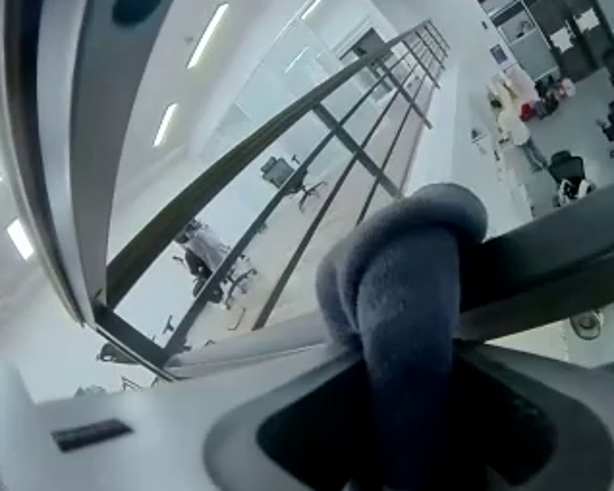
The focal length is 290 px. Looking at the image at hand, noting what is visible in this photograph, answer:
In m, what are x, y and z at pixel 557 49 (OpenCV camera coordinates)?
(6.449, -5.309, 4.828)

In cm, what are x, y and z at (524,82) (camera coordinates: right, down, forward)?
(568.2, -443.6, 564.6)

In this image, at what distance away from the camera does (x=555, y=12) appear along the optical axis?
167.66 inches

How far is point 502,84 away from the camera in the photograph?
19.599 ft

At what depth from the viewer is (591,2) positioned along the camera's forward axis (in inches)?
137.96

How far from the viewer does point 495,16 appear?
17.082ft

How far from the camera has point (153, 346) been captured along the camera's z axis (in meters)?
0.685

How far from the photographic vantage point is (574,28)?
4202 mm

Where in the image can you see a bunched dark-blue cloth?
(400,271)

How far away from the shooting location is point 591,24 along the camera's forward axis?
383.8 cm

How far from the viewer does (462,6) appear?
5.286 meters
